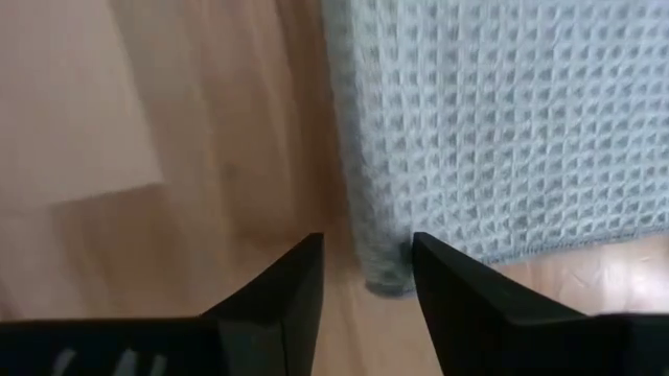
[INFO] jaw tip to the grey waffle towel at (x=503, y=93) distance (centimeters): 6.9
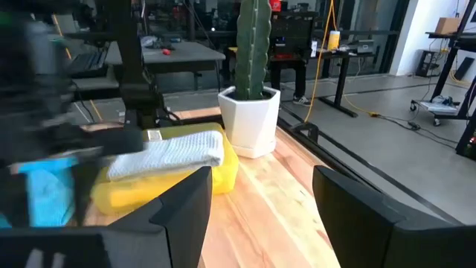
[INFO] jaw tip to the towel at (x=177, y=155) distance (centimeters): 34.3
